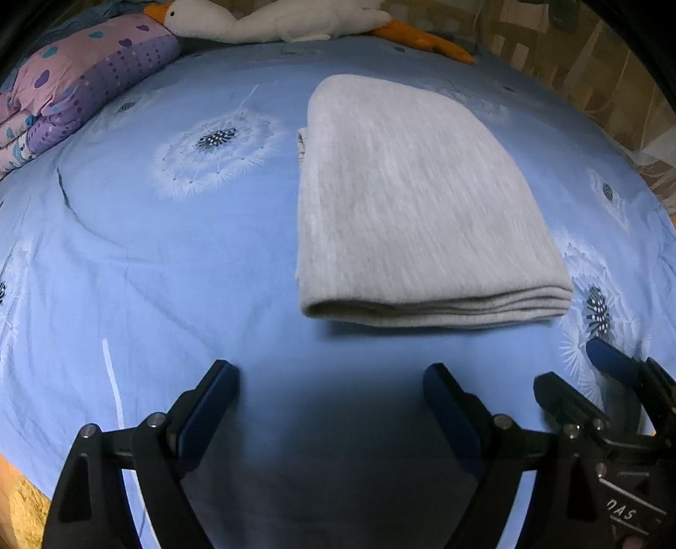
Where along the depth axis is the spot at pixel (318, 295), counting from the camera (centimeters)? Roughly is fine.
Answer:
9 cm.
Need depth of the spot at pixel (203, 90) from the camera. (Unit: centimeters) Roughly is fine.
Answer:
29 cm from the camera.
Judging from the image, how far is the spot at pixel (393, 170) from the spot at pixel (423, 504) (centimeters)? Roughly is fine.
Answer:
Approximately 16 cm.
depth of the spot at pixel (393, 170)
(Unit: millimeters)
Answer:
I'd estimate 131 mm.
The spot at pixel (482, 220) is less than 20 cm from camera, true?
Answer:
yes
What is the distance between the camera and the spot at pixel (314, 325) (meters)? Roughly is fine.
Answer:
Roughly 0.12 m from the viewpoint.
